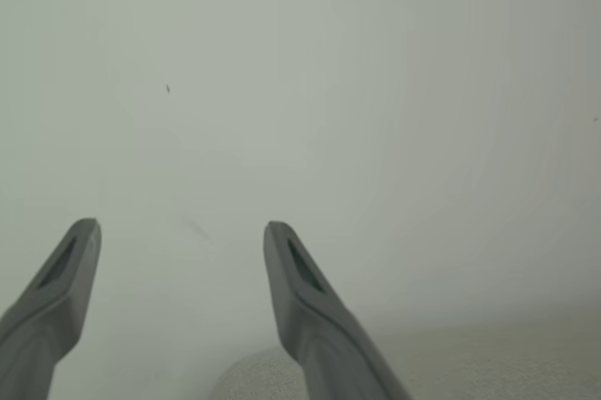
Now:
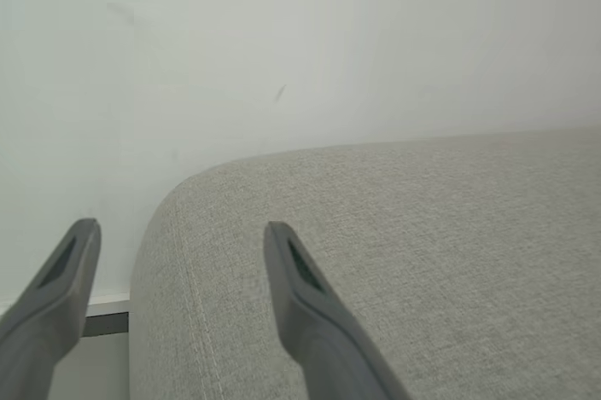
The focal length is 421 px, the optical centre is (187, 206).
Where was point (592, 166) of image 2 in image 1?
[576, 374]
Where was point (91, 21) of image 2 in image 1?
[162, 234]
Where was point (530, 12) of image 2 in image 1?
[524, 207]
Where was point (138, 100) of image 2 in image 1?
[196, 289]
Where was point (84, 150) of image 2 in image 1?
[150, 329]
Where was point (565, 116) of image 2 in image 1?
[579, 286]
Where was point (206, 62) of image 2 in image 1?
[251, 259]
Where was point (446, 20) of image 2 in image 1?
[450, 219]
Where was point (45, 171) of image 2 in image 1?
[117, 347]
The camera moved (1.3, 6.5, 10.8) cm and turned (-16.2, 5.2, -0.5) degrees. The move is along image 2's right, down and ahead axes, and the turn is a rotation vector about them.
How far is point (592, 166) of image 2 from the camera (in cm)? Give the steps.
Match in image 1: (576, 374)
Lens distortion: too large to triangulate
Estimated depth ≈ 26.7 cm
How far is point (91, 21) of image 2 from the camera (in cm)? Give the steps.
Match in image 1: (162, 234)
Lens distortion: small
Without the rotation = (162, 234) rotated by (16.2, -5.2, 0.5) degrees = (122, 113)
Shift in y = 113 - 21 = 92 px
Pixels from centre = 113 - 206 = -93 px
Depth = (focal length * move down - pixels from centre * move ahead) / shift = (421 * 6.5 - (-93) * 10.8) / 92 = (2736.5 - (-1004.4)) / 92 = 3740.9 / 92 = 40.7 cm
